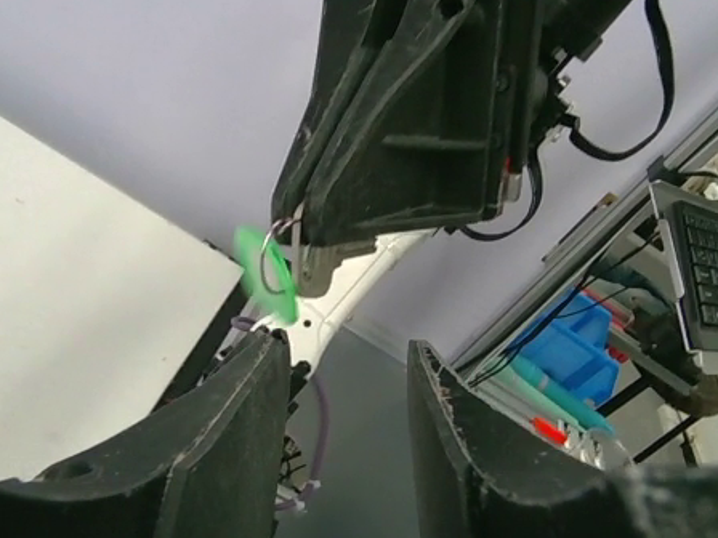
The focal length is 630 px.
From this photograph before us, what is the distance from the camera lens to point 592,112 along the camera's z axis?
2.179 feet

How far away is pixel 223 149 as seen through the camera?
0.78 metres

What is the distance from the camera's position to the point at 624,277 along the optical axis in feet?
4.55

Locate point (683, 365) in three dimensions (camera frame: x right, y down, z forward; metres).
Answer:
(0.720, 0.215, 1.379)

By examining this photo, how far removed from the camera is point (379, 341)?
862mm

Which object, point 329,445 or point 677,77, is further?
point 329,445

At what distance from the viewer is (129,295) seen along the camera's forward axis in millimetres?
693

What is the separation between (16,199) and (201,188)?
0.701ft

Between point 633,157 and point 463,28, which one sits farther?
point 633,157

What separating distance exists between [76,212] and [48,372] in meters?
0.23

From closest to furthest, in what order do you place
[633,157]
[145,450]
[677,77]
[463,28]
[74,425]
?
1. [145,450]
2. [463,28]
3. [74,425]
4. [677,77]
5. [633,157]

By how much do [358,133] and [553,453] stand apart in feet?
0.31

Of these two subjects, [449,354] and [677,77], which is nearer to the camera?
[677,77]

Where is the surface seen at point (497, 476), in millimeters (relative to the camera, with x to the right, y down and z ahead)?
(16, 24, 71)

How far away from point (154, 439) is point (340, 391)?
69.4 centimetres

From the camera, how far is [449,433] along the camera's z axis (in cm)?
8.8

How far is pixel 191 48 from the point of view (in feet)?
2.37

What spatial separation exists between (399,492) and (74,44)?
0.65 meters

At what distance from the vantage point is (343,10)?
0.18 m

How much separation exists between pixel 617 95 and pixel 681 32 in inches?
3.15

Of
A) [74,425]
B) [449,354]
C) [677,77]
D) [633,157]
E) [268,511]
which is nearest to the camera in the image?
[268,511]

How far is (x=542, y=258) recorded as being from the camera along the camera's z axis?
30.47 inches

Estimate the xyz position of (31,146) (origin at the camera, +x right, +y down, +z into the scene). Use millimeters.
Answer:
(-399, -149, 769)
